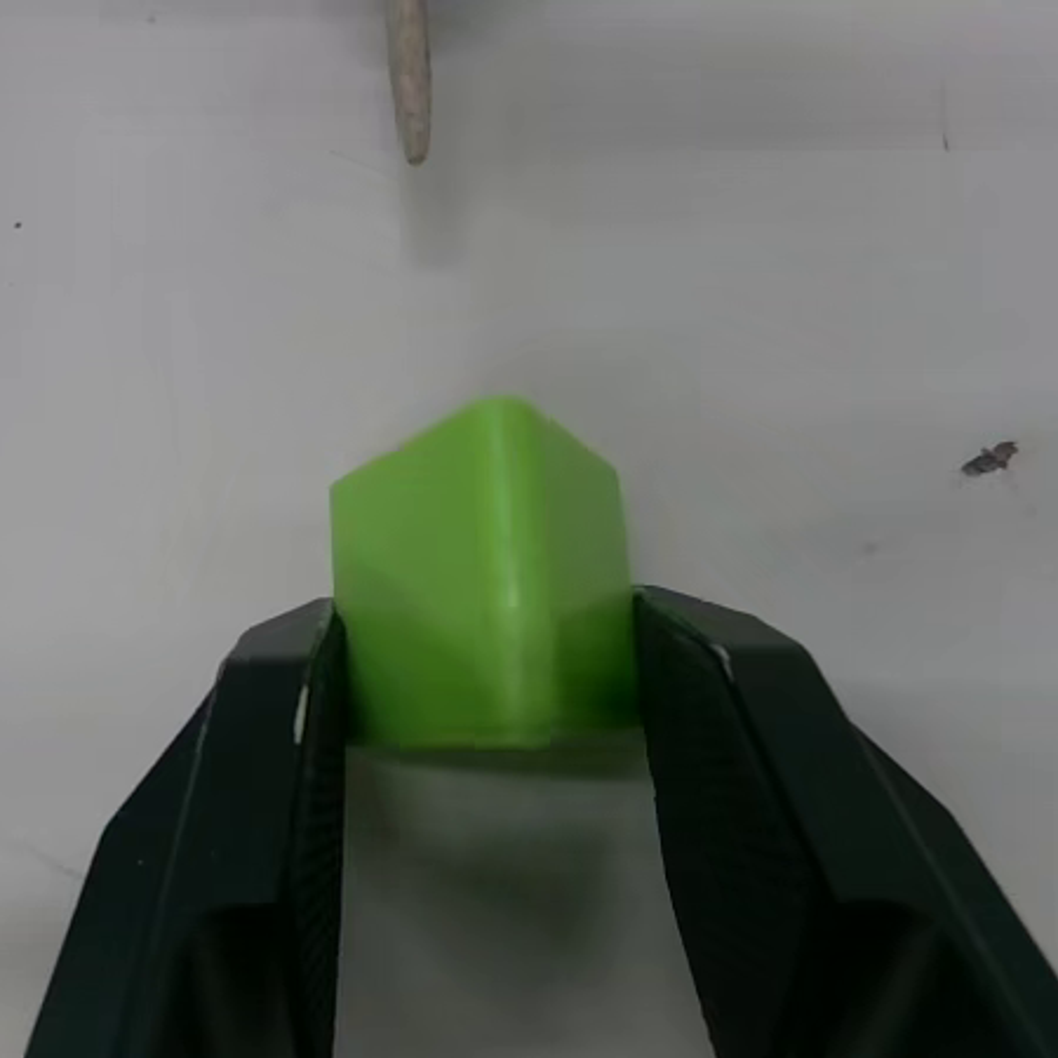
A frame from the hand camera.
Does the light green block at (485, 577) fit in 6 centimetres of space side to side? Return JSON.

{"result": true}

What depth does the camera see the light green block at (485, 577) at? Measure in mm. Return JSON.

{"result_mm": 79}

